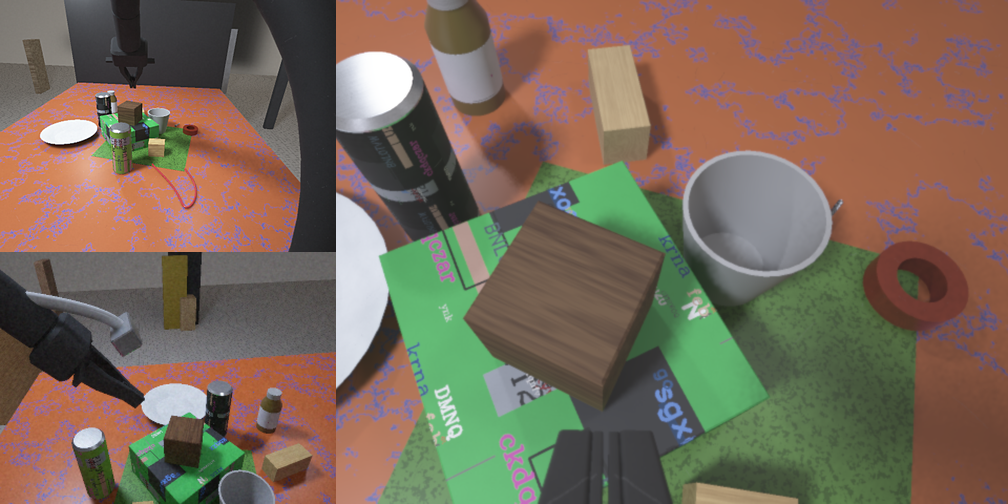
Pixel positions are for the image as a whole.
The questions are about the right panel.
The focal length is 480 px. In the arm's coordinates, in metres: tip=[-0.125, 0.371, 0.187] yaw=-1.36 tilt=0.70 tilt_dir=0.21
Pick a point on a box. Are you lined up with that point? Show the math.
Box: pixel (524, 413)
Where the gripper would land if lowered vertically: (603, 491)
Offset right in the picture ~ -0.037 m
Offset up in the picture ~ 0.031 m
Picture right, in the arm's axes = (cos(yaw), sin(yaw)) = (cos(-1.36), sin(-1.36)) = (0.209, -0.978)
Picture up, in the arm's axes = (-sin(yaw), cos(yaw)) = (0.978, 0.209)
Move = offset right * picture right + offset up * picture up = -0.037 * (0.209, -0.978) + 0.031 * (0.978, 0.209) = (0.023, 0.043) m
Target = tip + move = (-0.125, 0.371) + (0.023, 0.043) = (-0.102, 0.414) m
Length of the move = sqrt(0.023**2 + 0.043**2) = 0.049 m
Lined up (within 0.02 m)? 0.049 >= 0.02, so no
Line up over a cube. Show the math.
Cube: pixel (567, 303)
Where the gripper would land if lowered vertically: (603, 491)
Offset right in the picture ~ -0.015 m
Offset up in the picture ~ 0.064 m
Picture right, in the arm's axes = (cos(yaw), sin(yaw)) = (cos(-1.36), sin(-1.36)) = (0.209, -0.978)
Picture up, in the arm's axes = (-sin(yaw), cos(yaw)) = (0.978, 0.209)
Move = offset right * picture right + offset up * picture up = -0.015 * (0.209, -0.978) + 0.064 * (0.978, 0.209) = (0.059, 0.028) m
Target = tip + move = (-0.125, 0.371) + (0.059, 0.028) = (-0.066, 0.399) m
Length of the move = sqrt(0.059**2 + 0.028**2) = 0.065 m
Lined up before the move (within 0.02 m)? 0.065 >= 0.02, so no
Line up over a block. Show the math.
Block: pixel (618, 105)
Where the gripper would land if lowered vertically: (603, 491)
Offset right in the picture ~ 0.008 m
Offset up in the picture ~ 0.256 m
Picture right, in the arm's axes = (cos(yaw), sin(yaw)) = (cos(-1.36), sin(-1.36)) = (0.209, -0.978)
Picture up, in the arm's axes = (-sin(yaw), cos(yaw)) = (0.978, 0.209)
Move = offset right * picture right + offset up * picture up = 0.008 * (0.209, -0.978) + 0.256 * (0.978, 0.209) = (0.252, 0.046) m
Target = tip + move = (-0.125, 0.371) + (0.252, 0.046) = (0.127, 0.417) m
Length of the move = sqrt(0.252**2 + 0.046**2) = 0.256 m
Lined up before the move (within 0.02 m)? 0.256 >= 0.02, so no
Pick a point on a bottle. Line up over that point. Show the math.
Bottle: pixel (465, 55)
Where the gripper would land if lowered vertically: (603, 491)
Offset right in the picture ~ -0.103 m
Offset up in the picture ~ 0.282 m
Picture right, in the arm's axes = (cos(yaw), sin(yaw)) = (cos(-1.36), sin(-1.36)) = (0.209, -0.978)
Picture up, in the arm's axes = (-sin(yaw), cos(yaw)) = (0.978, 0.209)
Move = offset right * picture right + offset up * picture up = -0.103 * (0.209, -0.978) + 0.282 * (0.978, 0.209) = (0.254, 0.160) m
Target = tip + move = (-0.125, 0.371) + (0.254, 0.160) = (0.129, 0.531) m
Length of the move = sqrt(0.254**2 + 0.160**2) = 0.300 m
Lined up before the move (within 0.02 m)? 0.300 >= 0.02, so no
